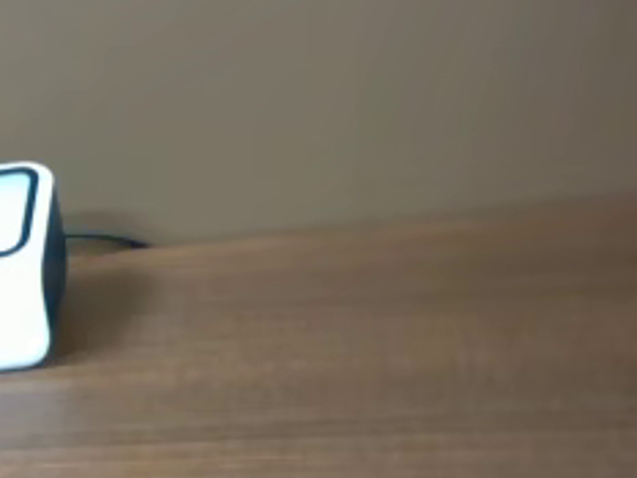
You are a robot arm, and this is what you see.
The surface at <477, 140> lies at roughly 61.5 centimeters from the camera.
The surface at <501, 364> lies at roughly 46.9 centimeters from the camera.
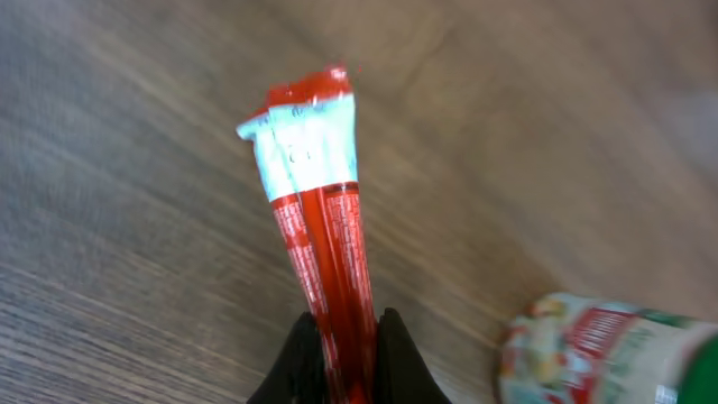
The surface at <61, 129> lies at roughly 10.0 centimeters from the camera.
The surface at <65, 63> lies at roughly 10.1 centimeters from the camera.
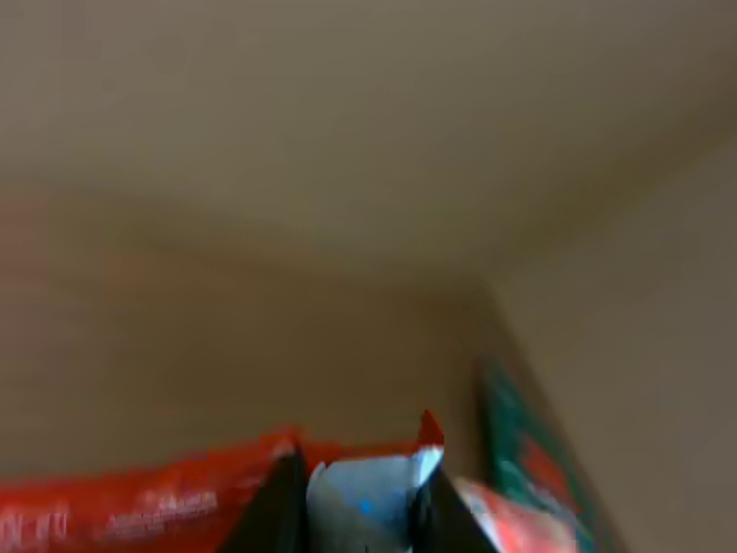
The red packet at <86, 514> lies at roughly 16.3 centimeters from the camera.
The surface at <37, 552> lies at roughly 14.9 centimeters from the camera.
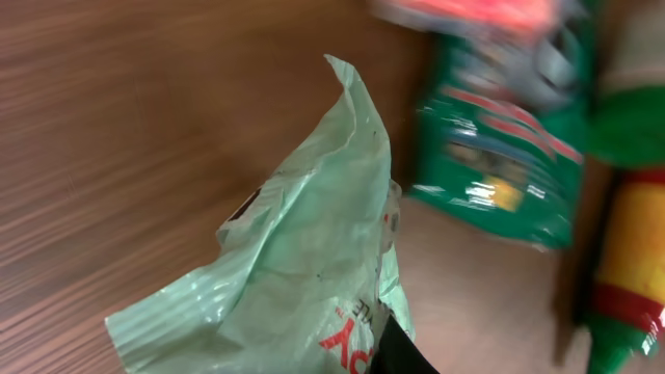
The blurred dark green printed pouch at <499, 170> lies at roughly 18.0 centimeters from the camera.
The surface at <255, 61> lies at roughly 14.5 centimeters from the camera.
